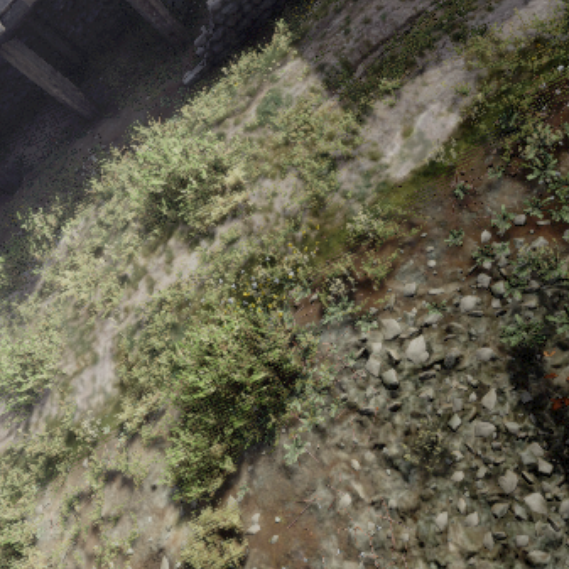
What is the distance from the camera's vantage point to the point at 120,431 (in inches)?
296

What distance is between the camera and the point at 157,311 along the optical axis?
7.93 m

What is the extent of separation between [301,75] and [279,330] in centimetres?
436

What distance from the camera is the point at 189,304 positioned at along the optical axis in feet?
25.1

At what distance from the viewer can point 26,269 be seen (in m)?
9.99

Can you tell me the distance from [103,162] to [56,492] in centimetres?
533

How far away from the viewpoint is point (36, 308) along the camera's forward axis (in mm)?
9647

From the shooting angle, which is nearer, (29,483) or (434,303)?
(434,303)

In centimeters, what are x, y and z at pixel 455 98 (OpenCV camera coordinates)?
(213, -230, 650)

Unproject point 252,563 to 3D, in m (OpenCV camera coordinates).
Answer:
(-0.29, 2.86, 5.59)

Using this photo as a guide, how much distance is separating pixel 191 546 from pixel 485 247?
14.7ft

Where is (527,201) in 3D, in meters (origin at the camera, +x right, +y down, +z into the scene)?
(2.58, -0.87, 5.39)

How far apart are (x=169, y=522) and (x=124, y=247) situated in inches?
173

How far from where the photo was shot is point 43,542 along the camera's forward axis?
745cm

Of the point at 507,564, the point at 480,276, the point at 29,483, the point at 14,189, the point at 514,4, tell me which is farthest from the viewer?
the point at 14,189

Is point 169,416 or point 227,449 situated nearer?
point 227,449

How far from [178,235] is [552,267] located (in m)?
5.48

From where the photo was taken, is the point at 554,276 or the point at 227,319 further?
the point at 227,319

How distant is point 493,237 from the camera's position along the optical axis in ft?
18.1

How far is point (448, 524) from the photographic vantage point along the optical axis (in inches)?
182

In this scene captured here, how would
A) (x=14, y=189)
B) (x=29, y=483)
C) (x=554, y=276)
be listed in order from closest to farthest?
(x=554, y=276) < (x=29, y=483) < (x=14, y=189)

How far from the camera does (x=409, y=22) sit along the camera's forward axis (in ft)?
24.9

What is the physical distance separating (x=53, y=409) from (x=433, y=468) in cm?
574
